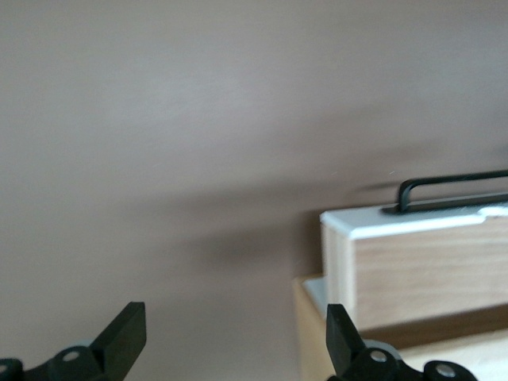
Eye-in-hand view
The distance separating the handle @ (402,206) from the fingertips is 0.241 m.
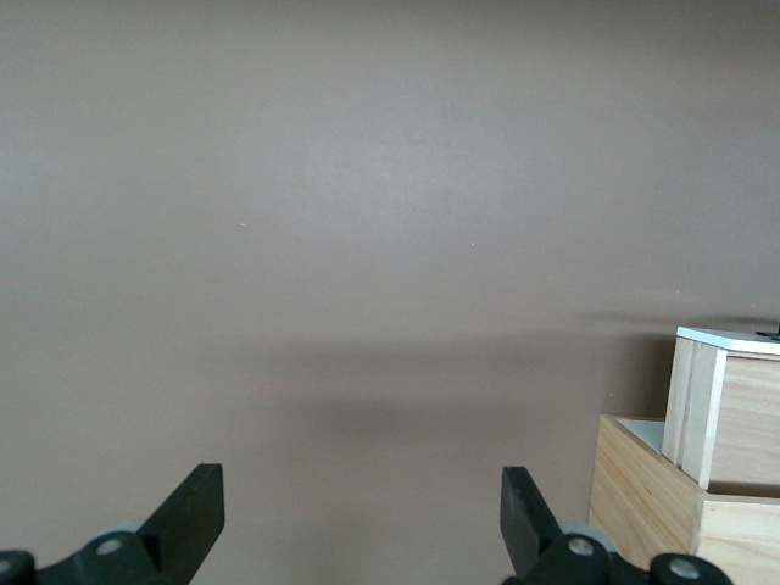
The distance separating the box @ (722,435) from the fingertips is 0.438 m.
